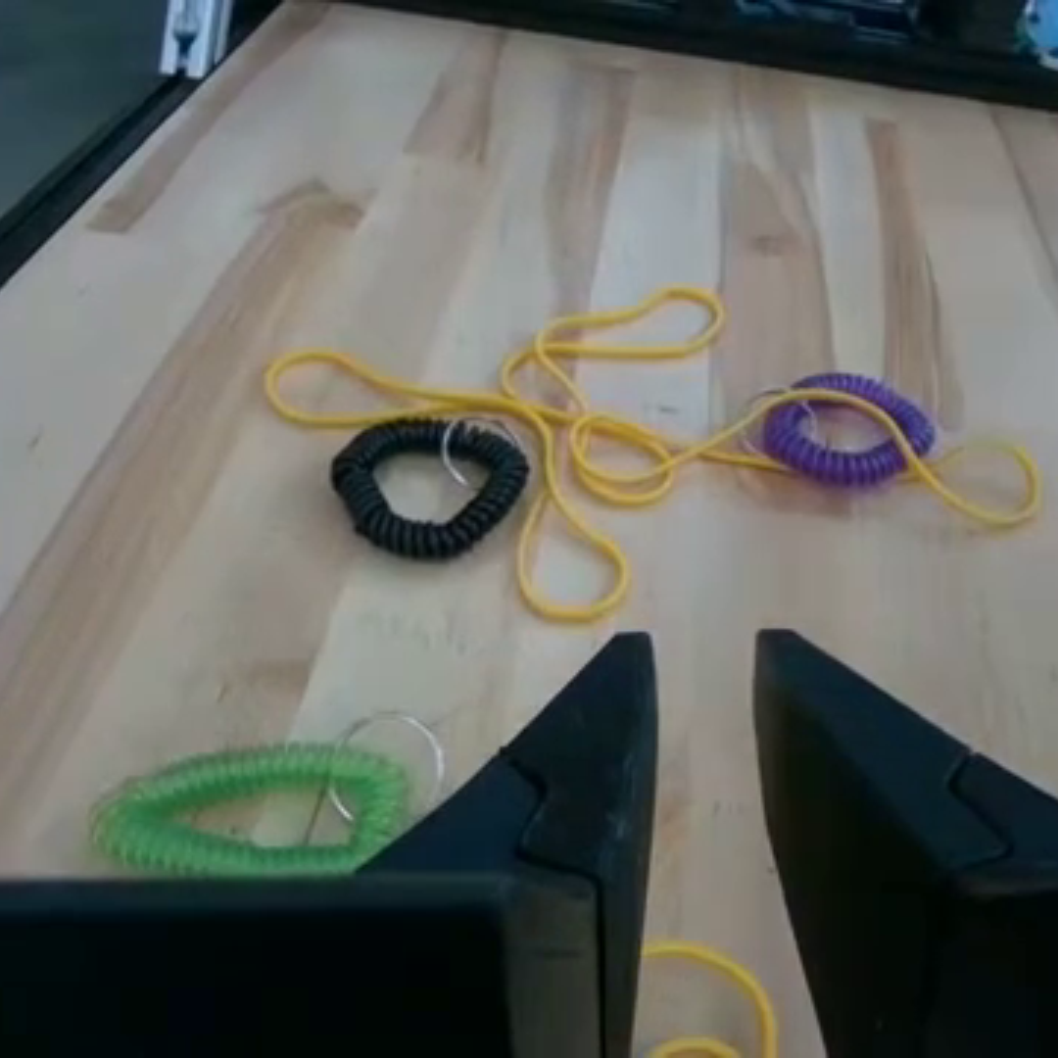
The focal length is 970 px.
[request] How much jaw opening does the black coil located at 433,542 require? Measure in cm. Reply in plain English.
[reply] roughly 5.0 cm
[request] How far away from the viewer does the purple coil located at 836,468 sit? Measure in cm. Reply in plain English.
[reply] 28.3 cm from the camera.
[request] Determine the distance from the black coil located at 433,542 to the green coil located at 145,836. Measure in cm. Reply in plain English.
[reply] It comes to 9.3 cm.
